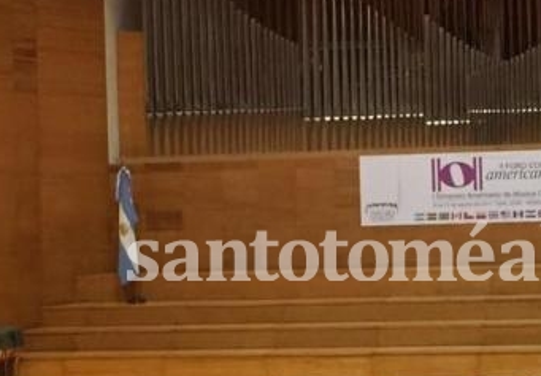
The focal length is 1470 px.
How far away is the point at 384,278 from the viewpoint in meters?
13.8

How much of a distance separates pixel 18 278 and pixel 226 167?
2.19 meters

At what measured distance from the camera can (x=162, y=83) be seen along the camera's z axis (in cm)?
1448

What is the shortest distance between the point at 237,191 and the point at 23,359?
2553 mm

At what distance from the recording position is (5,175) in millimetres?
13803

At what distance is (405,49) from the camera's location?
1400 cm

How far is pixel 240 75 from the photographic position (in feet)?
47.2

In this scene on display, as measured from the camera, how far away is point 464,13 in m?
14.1

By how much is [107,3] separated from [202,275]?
9.11 ft

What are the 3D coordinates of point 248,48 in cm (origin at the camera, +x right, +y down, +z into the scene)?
(-21, -134, 1436)

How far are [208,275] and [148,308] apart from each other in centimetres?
72

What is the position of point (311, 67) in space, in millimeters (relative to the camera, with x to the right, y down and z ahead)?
(397, -1154, 14207)

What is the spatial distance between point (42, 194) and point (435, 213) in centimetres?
371

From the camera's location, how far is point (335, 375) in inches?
503

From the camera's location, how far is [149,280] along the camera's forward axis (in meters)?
14.2

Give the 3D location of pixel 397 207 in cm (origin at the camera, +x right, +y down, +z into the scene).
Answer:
(119, 18, 1379)

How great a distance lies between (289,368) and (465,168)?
2.51 metres

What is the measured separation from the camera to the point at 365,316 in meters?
13.5
